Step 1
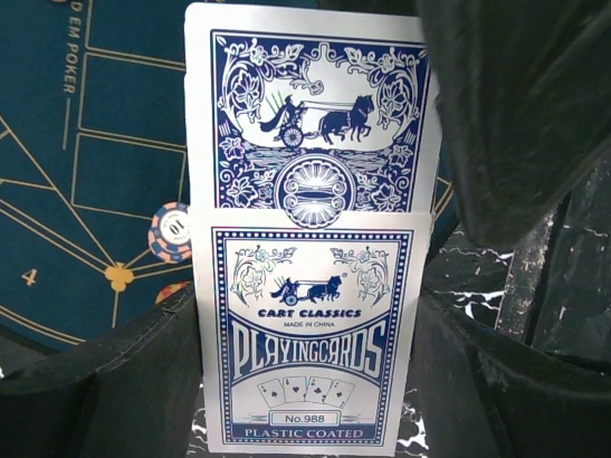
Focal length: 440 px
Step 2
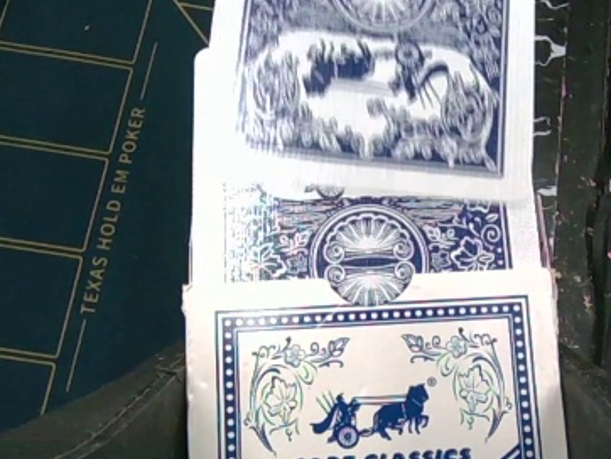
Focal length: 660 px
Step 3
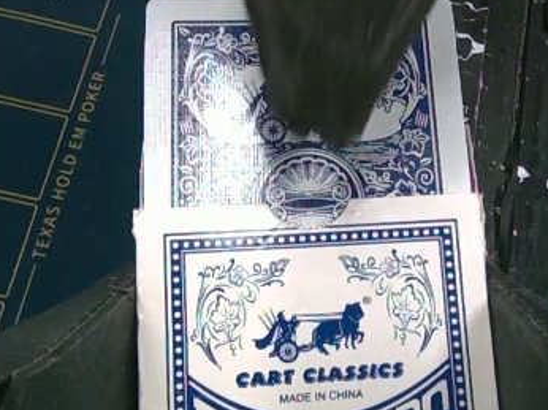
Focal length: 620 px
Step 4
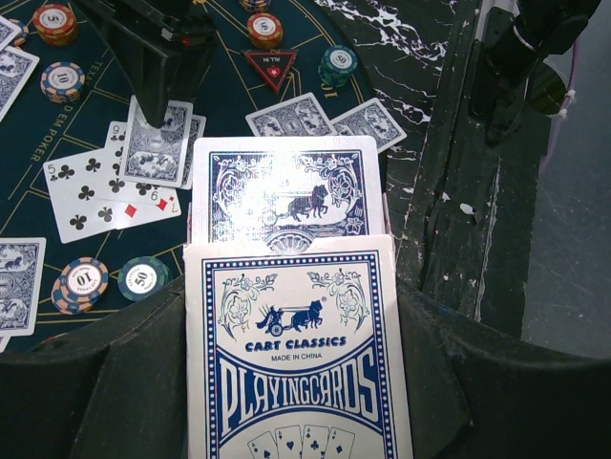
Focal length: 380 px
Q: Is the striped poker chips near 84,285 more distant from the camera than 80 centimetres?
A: No.
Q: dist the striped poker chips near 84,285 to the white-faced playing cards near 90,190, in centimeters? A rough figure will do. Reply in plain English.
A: The estimated distance from the white-faced playing cards near 90,190 to the striped poker chips near 84,285 is 10 centimetres.
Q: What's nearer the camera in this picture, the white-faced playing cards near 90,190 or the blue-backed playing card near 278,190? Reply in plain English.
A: The nearer to the camera, of the white-faced playing cards near 90,190 and the blue-backed playing card near 278,190, is the blue-backed playing card.
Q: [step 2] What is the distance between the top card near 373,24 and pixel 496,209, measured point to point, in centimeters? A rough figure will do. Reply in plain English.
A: The top card near 373,24 and pixel 496,209 are 4 centimetres apart.
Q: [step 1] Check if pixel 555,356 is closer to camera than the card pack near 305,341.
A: No.
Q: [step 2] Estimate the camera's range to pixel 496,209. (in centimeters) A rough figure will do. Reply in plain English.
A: The distance from the camera to pixel 496,209 is 12 centimetres.
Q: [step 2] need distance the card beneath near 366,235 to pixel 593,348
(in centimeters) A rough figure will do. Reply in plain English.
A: The direct distance between the card beneath near 366,235 and pixel 593,348 works out to 34 centimetres.
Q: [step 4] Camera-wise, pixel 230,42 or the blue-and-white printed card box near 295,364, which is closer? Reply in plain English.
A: Of pixel 230,42 and the blue-and-white printed card box near 295,364, the shallower in depth is the blue-and-white printed card box near 295,364.
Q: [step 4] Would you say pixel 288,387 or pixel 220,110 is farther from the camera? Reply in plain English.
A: Depth comparison of pixel 288,387 and pixel 220,110: the farther is pixel 220,110.
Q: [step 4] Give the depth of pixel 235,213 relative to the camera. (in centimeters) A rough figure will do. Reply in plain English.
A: Pixel 235,213 is at a depth of 12 centimetres.
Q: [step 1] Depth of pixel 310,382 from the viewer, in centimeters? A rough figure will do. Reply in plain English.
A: Relative to the camera, pixel 310,382 sits at a depth of 14 centimetres.
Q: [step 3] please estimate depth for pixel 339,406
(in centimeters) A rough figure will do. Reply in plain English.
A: The estimated depth of pixel 339,406 from the camera is 11 centimetres.
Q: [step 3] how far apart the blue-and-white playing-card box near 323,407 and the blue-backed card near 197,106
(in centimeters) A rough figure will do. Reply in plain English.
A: Measured point to point, the blue-and-white playing-card box near 323,407 and the blue-backed card near 197,106 are 6 centimetres apart.
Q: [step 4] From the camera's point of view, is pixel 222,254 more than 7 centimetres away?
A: Yes.
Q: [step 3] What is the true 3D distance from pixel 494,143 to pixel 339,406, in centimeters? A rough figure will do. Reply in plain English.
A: The Euclidean distance from pixel 494,143 to pixel 339,406 measures 39 centimetres.
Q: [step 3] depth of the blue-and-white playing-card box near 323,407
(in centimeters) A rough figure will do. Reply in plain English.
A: The z-distance from the camera to the blue-and-white playing-card box near 323,407 is 11 centimetres.
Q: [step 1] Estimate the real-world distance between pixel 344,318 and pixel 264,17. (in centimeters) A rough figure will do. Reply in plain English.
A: Measured in 3D, the distance from pixel 344,318 to pixel 264,17 is 8 centimetres.
